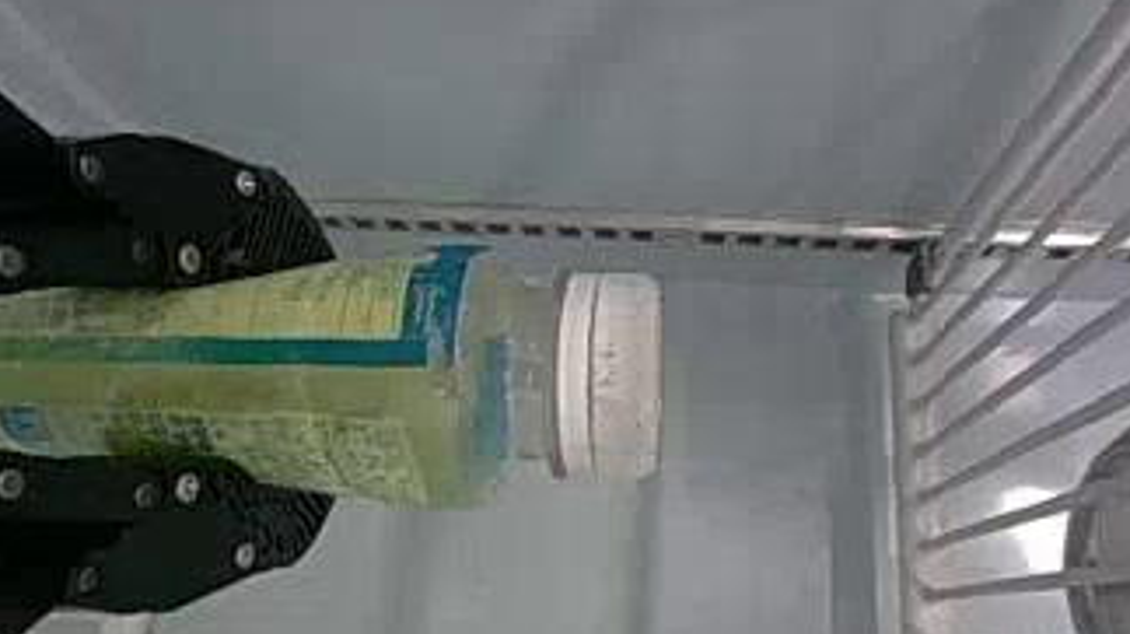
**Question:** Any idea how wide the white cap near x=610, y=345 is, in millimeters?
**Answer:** Just about 18 millimeters.

